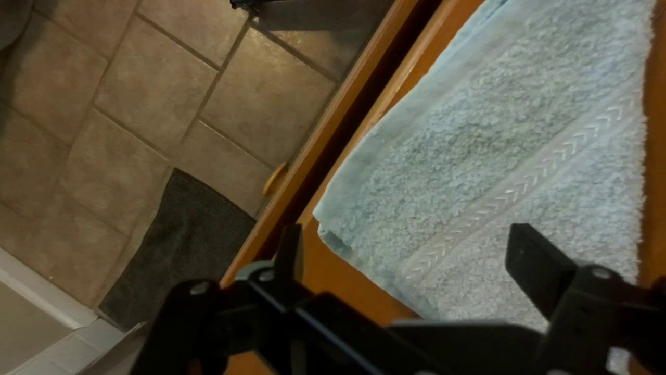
the spot at pixel (319, 276) vs the spot at pixel (594, 110), which is further away
A) the spot at pixel (594, 110)
B) the spot at pixel (319, 276)
Answer: B
Estimate the camera's range to the spot at pixel (181, 26).
A) 821 millimetres
B) 1733 millimetres
C) 1193 millimetres
Answer: C
Next: the spot at pixel (171, 296) or the spot at pixel (40, 204), which is closer to the camera?
A) the spot at pixel (171, 296)
B) the spot at pixel (40, 204)
Answer: A
Between the spot at pixel (295, 38) and the spot at pixel (594, 110), what's the distance?
A) 391 millimetres
B) 1064 millimetres
C) 645 millimetres
D) 1755 millimetres
Answer: B
Distance of the spot at pixel (295, 38) from the lens?
A) 666 millimetres
B) 391 millimetres
C) 1136 millimetres
Answer: C
